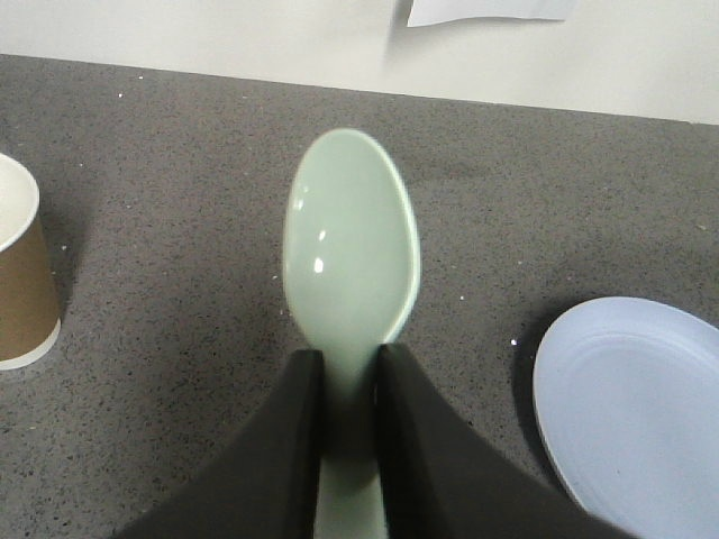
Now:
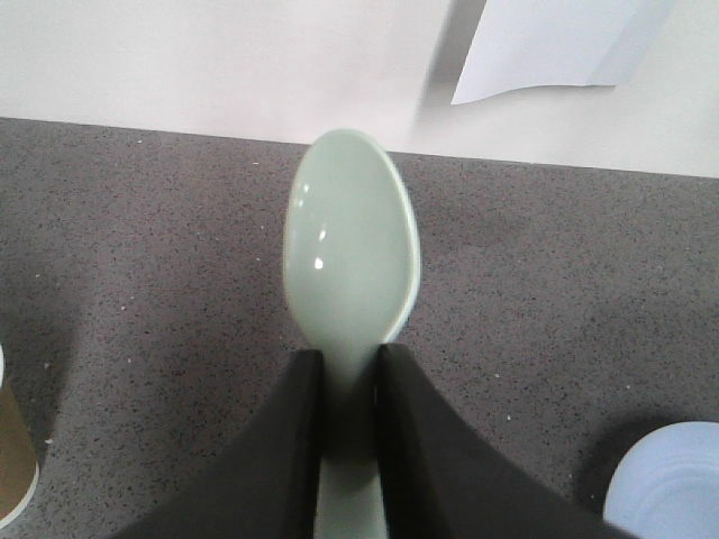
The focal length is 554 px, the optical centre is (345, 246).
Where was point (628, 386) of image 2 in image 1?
[569, 278]
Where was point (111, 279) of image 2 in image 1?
[118, 184]
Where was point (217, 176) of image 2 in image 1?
[209, 107]
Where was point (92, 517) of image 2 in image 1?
[107, 358]
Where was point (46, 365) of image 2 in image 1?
[64, 247]
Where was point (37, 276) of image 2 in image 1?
[53, 181]
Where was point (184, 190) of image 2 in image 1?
[180, 117]
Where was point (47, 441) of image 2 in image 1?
[67, 303]
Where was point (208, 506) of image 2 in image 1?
on the gripper
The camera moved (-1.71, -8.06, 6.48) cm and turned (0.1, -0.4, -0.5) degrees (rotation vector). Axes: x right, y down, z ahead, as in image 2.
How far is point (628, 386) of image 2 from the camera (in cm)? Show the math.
In image 1: (569, 278)
Lens distortion: small
Corrected for the turn = (569, 278) rotated by (-0.1, 0.4, 0.5) degrees = (573, 281)
Shift in y = 281 - 386 = -105 px
Pixels from centre = 281 - 246 = 35 px
Depth = (focal length * move down - pixels from centre * move ahead) / shift = (554 * (-8.06) - 35 * 6.48) / (-105) = (-4465.24 - 226.8) / (-105) = -4692.04 / (-105) = 44.7 cm
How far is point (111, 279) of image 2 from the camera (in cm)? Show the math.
In image 1: (118, 184)
Lens distortion: small
Corrected for the turn = (118, 184) rotated by (-0.1, 0.4, 0.5) degrees = (123, 183)
Shift in y = 183 - 279 = -96 px
Pixels from centre = 183 - 246 = -63 px
Depth = (focal length * move down - pixels from centre * move ahead) / shift = (554 * (-8.06) - (-63) * 6.48) / (-96) = (-4465.24 - (-408.24)) / (-96) = -4057 / (-96) = 42.3 cm
